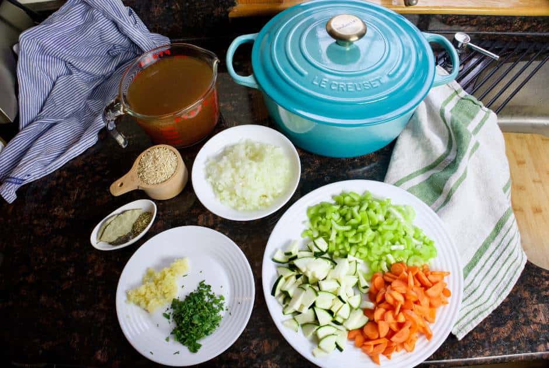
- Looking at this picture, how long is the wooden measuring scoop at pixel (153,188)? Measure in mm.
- ~113 millimeters.
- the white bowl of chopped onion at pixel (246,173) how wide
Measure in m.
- ~0.16 meters.
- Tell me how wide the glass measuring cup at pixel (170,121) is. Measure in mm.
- ~176 millimeters.
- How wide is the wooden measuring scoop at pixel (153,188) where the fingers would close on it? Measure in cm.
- ~7 centimeters.
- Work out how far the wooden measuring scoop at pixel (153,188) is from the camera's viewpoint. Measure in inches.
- ~25 inches.
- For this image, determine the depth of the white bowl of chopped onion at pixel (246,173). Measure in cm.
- ~64 centimeters.
